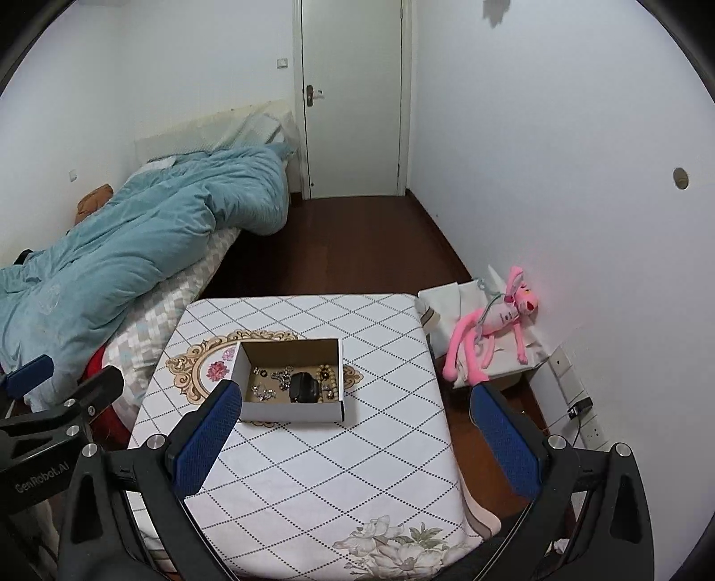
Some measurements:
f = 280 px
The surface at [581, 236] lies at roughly 55.1cm from the camera.
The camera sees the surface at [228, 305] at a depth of 62.9cm.
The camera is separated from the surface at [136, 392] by 43.3cm.
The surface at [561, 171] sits 57.3cm from the camera.
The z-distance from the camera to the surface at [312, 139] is 200.0cm.
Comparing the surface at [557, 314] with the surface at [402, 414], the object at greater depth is the surface at [557, 314].
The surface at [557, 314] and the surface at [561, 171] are 43.9cm apart.
